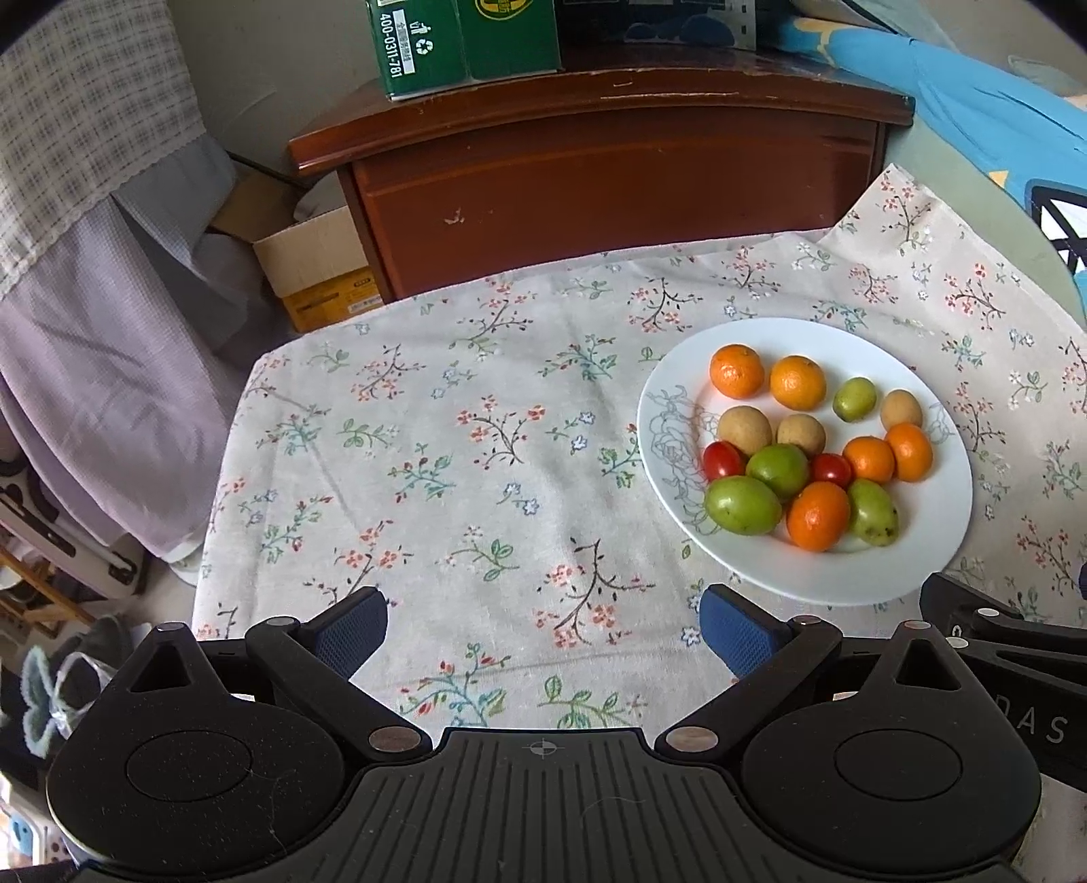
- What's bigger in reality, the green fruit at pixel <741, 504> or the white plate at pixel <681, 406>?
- the white plate
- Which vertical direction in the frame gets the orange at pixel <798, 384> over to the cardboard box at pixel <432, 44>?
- up
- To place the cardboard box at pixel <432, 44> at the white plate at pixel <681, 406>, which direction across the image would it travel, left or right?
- right
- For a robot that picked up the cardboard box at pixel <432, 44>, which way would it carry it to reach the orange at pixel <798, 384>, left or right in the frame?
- right
